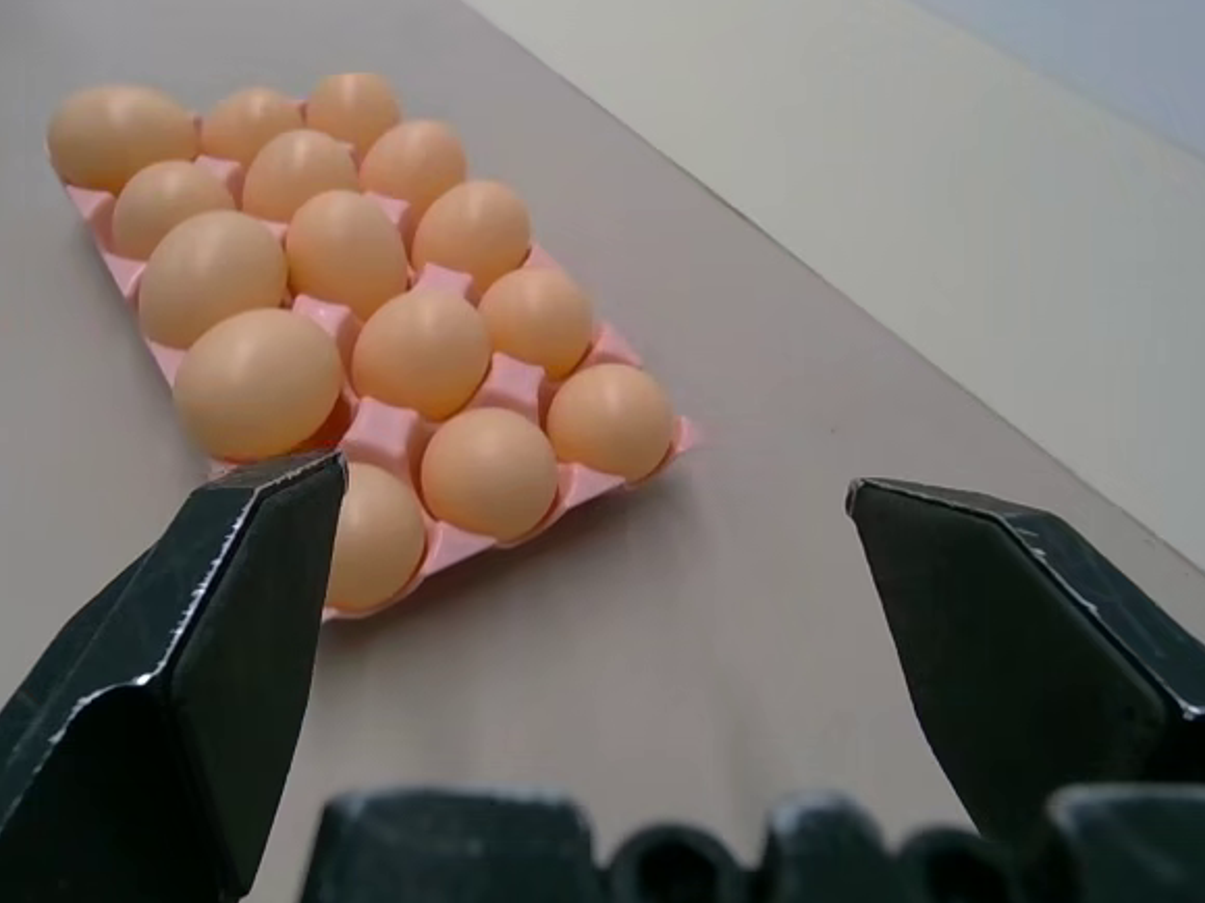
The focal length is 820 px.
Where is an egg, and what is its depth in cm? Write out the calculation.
Position in the image: (489, 466)
Opposite edges: (424, 453), (556, 489)
Apparent span = sqrt((556 - 424)^2 + (489 - 453)^2) = 137 px
Physical span: about 3.8 cm
Depth = focal length * physical span / apparent span = 820 * 3.8 / 137 = 22.7 cm
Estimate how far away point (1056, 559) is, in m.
0.069
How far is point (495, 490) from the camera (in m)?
0.219
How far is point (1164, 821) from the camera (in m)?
0.050
